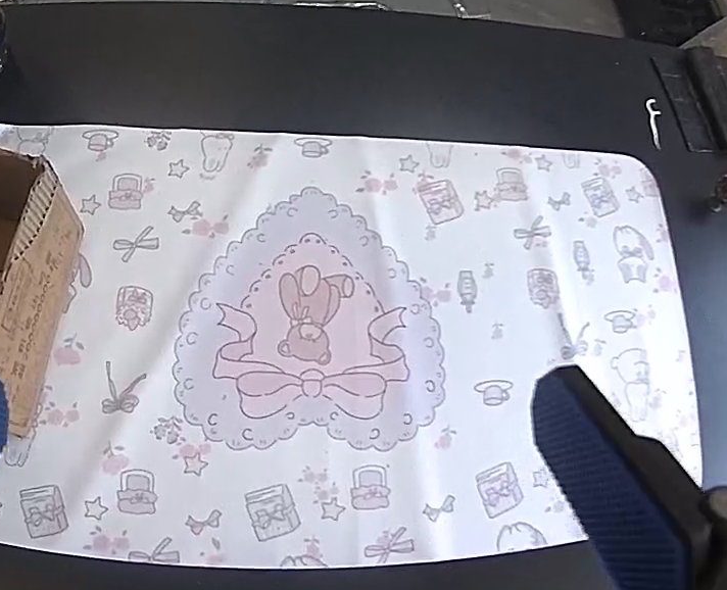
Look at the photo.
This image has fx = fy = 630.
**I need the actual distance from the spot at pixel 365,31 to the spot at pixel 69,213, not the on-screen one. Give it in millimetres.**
The distance is about 380 millimetres.

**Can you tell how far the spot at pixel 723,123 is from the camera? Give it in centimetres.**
I'd estimate 69.3 centimetres.

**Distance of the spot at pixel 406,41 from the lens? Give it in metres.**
Close to 0.652 metres.

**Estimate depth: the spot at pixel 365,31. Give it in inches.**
The depth is 25.5 inches.

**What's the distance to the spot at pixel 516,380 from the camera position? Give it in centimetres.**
Its depth is about 55.4 centimetres.

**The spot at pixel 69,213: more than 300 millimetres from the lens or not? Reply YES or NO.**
YES

